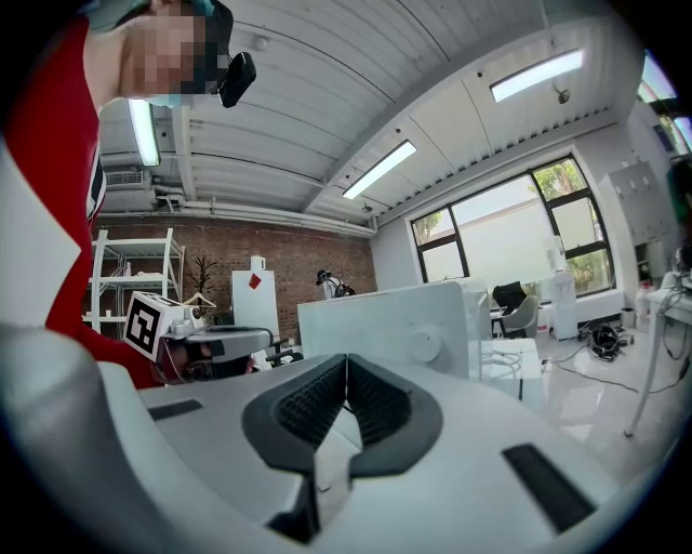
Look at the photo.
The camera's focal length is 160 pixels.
- pixel (403, 201) z-depth: 3.21m
- farther target (pixel (411, 136), pixel (406, 172)): pixel (406, 172)
- pixel (411, 136) ↔ pixel (298, 299) distance: 3.00m
